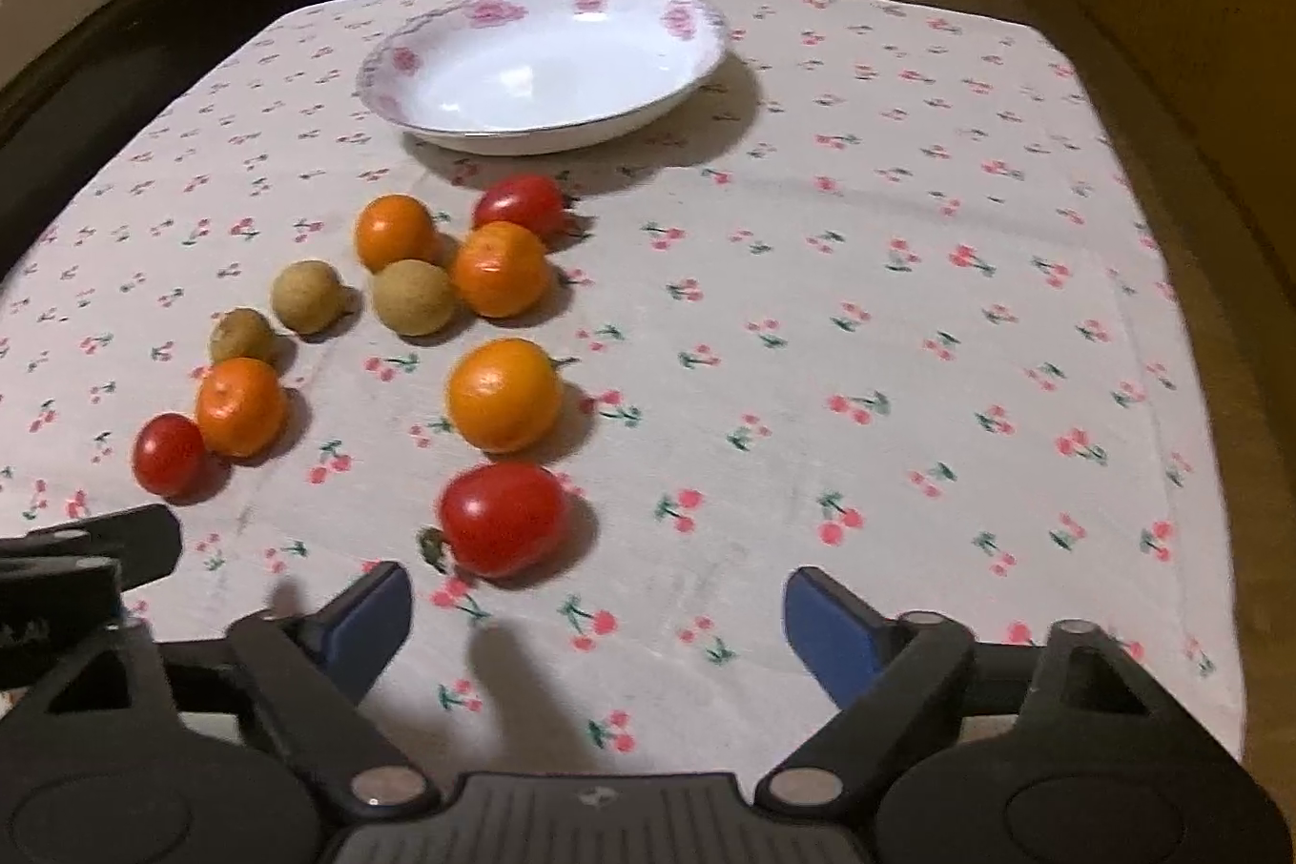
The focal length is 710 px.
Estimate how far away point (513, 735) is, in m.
0.17
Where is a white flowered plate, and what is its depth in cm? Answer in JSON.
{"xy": [518, 69], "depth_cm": 36.0}
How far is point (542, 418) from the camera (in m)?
0.21
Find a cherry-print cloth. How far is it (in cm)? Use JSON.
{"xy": [862, 318], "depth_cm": 24.2}
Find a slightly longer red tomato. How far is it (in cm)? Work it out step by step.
Position in the image: (502, 516)
Edges: (446, 541), (563, 491)
Span in the image = sqrt((563 - 446)^2 + (541 - 491)^2) = 127 px
Actual span: about 3.4 cm
Distance from the camera = focal length * actual span / span in the image = 710 * 3.4 / 127 = 19.0 cm
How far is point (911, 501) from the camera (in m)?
0.20
